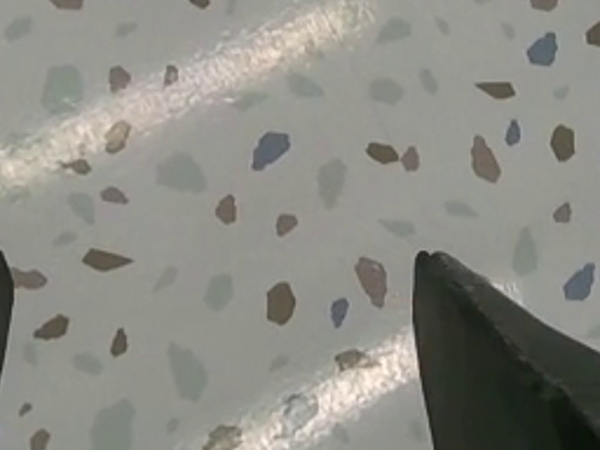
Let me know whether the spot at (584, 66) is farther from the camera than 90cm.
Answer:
no
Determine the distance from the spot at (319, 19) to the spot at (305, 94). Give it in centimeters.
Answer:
Just about 3.3cm.
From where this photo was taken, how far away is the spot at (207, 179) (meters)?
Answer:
It's about 0.358m away.
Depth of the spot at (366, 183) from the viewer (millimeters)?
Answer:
377mm from the camera.
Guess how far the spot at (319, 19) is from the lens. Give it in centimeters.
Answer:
37.7cm or so.
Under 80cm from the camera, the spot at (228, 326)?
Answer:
yes
